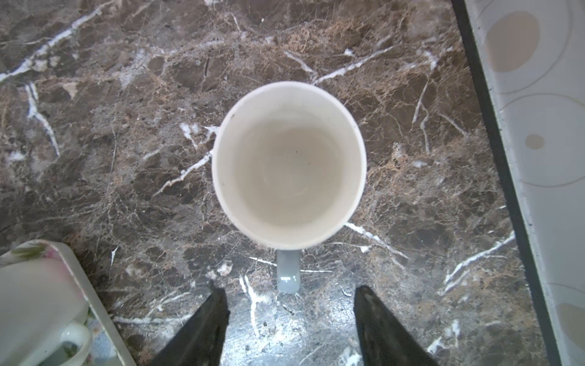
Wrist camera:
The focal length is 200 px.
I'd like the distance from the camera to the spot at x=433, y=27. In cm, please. Somewhere near 21.3 cm.
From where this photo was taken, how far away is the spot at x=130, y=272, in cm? 20.3 cm from the camera.
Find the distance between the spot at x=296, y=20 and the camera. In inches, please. Somewhere near 8.2 in.
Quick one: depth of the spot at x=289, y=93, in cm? Estimated at 11.0 cm.
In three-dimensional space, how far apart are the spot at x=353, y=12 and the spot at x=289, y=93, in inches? About 6.6 in, straight-line.
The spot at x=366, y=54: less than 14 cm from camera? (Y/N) N
